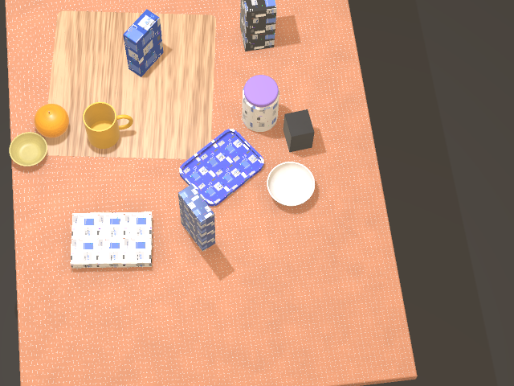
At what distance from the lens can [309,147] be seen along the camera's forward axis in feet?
8.895

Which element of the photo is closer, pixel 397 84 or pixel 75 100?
pixel 75 100

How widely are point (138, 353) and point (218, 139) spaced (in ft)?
1.834

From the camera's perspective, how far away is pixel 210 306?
2548 mm

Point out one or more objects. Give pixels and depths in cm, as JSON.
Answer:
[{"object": "box", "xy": [298, 130], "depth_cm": 263.9}]

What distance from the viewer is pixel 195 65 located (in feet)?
9.186

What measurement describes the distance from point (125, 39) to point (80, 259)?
534 mm

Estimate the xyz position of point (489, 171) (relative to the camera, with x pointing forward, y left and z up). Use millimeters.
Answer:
(3584, -746, 68)

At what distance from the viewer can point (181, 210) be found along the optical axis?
253.5 centimetres

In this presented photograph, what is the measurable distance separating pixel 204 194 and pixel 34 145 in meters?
0.429

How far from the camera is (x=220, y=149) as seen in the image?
8.875ft

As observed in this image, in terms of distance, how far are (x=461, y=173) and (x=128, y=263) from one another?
1.412 metres

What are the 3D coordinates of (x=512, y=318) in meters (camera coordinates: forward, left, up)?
(3.389, -0.776, -0.379)

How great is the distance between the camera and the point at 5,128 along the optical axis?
3.606 m

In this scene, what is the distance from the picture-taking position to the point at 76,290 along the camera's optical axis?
2556mm

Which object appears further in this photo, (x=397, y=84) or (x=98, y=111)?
(x=397, y=84)

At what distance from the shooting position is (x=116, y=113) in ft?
8.647

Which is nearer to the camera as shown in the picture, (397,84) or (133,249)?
(133,249)
